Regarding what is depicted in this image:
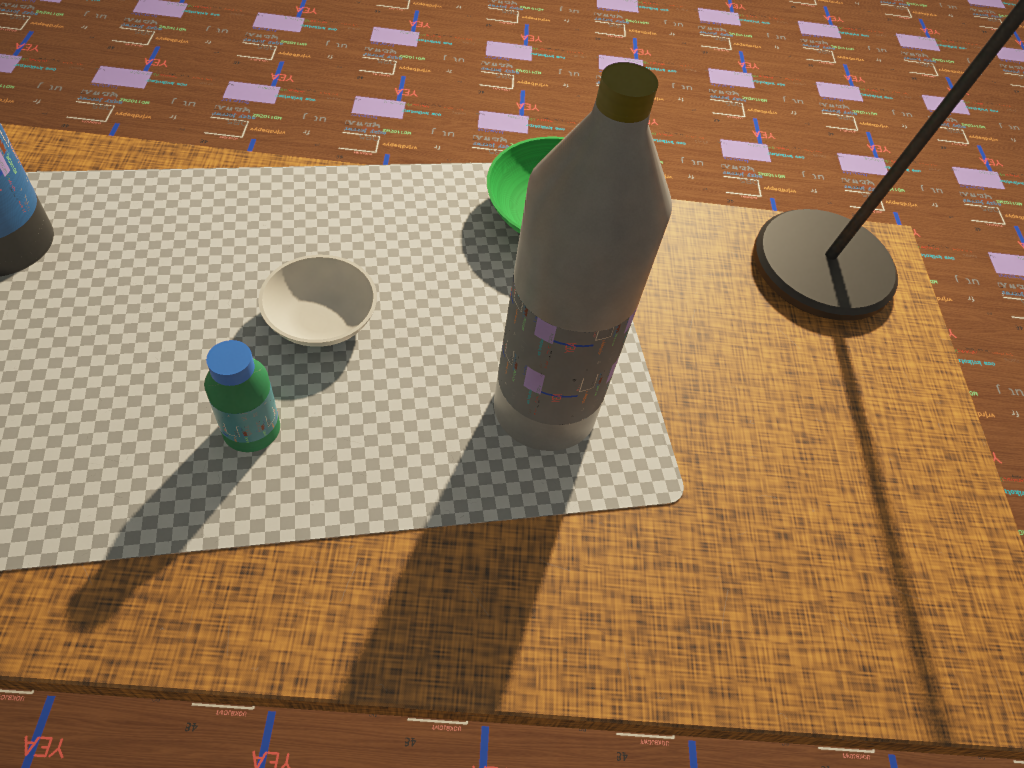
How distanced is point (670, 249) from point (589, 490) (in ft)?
0.957

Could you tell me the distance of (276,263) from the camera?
2.360 feet

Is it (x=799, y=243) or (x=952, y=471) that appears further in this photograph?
(x=799, y=243)

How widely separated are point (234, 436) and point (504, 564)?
0.733ft

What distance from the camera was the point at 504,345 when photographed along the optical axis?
0.583 meters

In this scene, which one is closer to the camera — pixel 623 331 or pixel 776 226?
pixel 623 331

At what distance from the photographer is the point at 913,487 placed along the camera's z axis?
65.6 centimetres

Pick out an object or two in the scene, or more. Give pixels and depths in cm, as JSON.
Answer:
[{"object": "bowl", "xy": [317, 300], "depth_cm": 69.5}]

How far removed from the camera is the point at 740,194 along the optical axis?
192.5cm

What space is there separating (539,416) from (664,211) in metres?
0.199

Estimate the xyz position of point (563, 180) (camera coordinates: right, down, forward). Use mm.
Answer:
(29, -114, 441)

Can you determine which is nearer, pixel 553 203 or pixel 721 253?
pixel 553 203

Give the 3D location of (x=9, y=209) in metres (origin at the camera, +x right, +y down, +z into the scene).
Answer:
(-0.411, -0.143, 0.642)

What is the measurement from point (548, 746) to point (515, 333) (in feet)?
2.761

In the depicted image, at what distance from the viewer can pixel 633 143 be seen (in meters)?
0.422

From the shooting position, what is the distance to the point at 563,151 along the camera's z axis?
0.443m

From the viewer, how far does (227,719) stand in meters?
1.138

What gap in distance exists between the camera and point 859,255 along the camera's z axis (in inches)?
30.89
